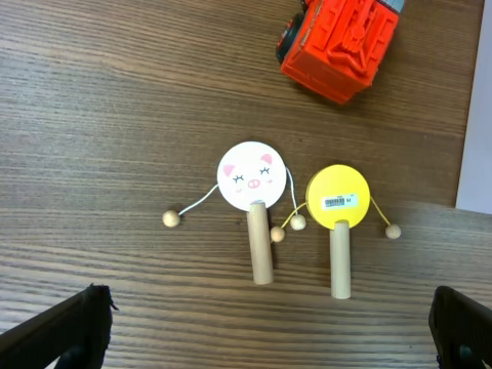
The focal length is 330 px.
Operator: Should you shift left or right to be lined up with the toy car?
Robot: Right.
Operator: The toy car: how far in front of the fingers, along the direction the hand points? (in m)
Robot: 0.130m.
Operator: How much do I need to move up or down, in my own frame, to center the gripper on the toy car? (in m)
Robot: Up 0.064m.
